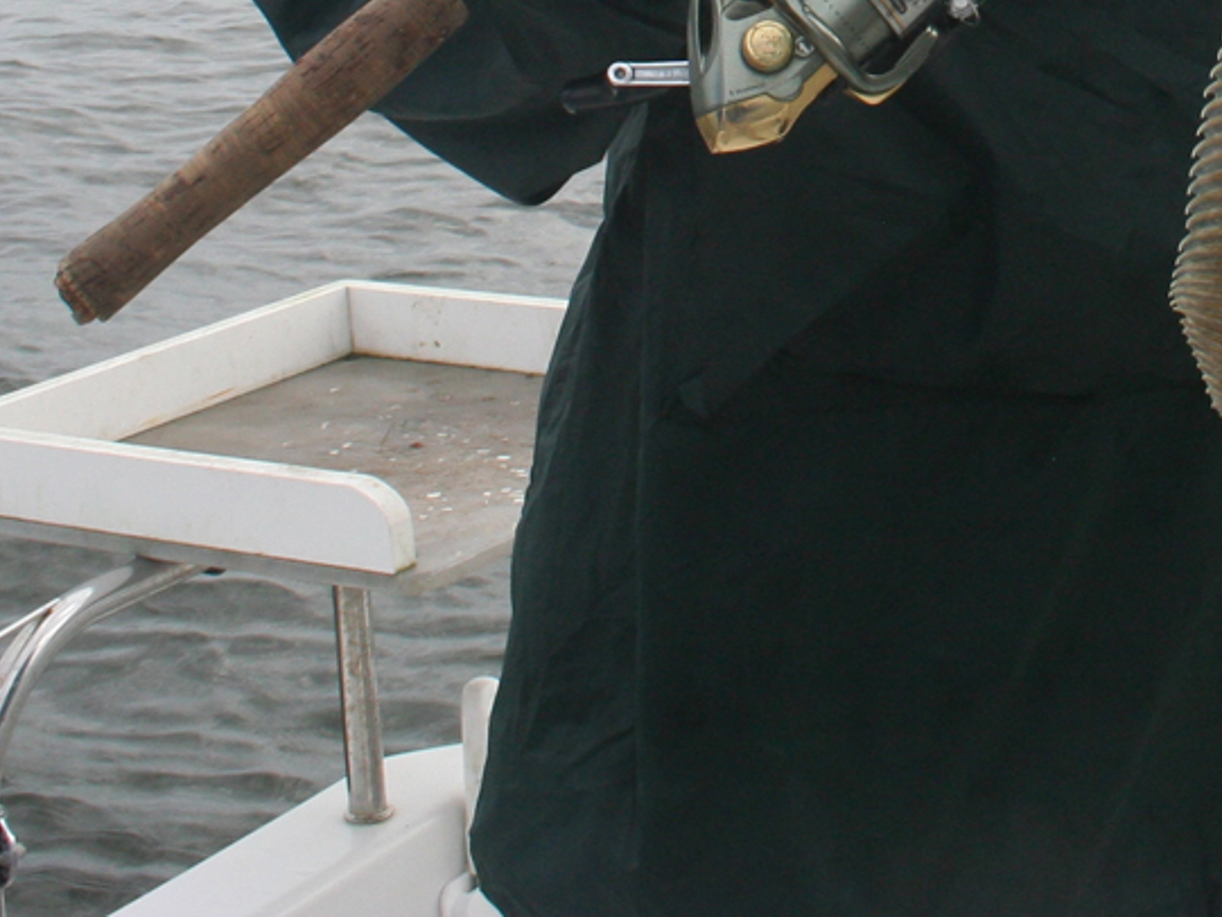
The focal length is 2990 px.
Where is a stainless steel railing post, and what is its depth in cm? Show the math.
Location: (360, 708)
Edges: (351, 588), (369, 821)
Apparent size = sqrt((369 - 351)^2 + (821 - 588)^2) = 234 px
True size: about 12.5 cm
Depth = focal length * true size / apparent size = 2990 * 12.5 / 234 = 159.7 cm
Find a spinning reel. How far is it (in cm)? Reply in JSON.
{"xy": [816, 10], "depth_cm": 90.6}
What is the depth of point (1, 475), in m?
1.66
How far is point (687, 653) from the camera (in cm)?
100.1
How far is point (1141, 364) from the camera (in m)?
0.96
